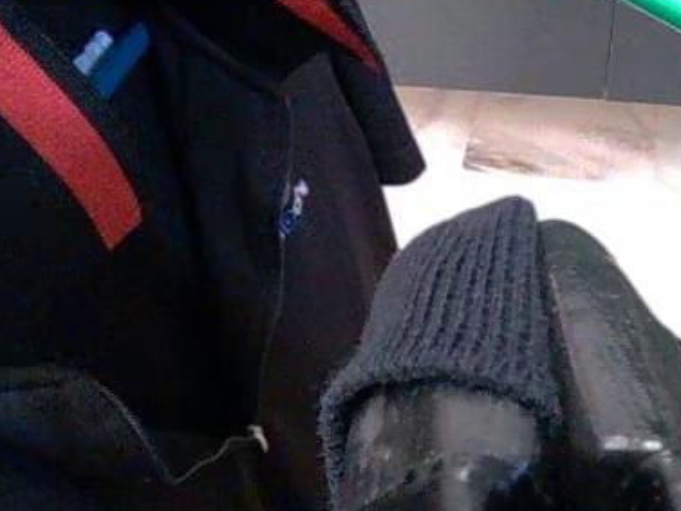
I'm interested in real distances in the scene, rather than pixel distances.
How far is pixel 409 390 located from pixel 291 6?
6.51 inches

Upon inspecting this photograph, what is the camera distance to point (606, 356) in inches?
2.45

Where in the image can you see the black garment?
(55, 430)

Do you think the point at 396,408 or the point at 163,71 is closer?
the point at 396,408

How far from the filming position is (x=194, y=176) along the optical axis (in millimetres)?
225

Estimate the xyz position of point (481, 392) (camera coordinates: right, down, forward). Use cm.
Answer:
(1.2, 1.2, 6.1)

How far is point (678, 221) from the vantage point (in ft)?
3.503

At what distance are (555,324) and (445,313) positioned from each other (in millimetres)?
10

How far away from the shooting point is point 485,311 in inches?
2.64

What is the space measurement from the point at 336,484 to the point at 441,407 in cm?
1.4

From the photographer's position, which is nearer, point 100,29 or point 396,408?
point 396,408

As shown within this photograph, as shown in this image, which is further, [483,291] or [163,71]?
[163,71]

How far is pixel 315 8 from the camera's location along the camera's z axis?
0.207 metres

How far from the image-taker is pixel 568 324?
66mm

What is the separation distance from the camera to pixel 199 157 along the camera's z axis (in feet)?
0.740

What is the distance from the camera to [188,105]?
0.221m

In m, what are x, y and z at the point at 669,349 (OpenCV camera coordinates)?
(0.031, 0.009, 0.066)
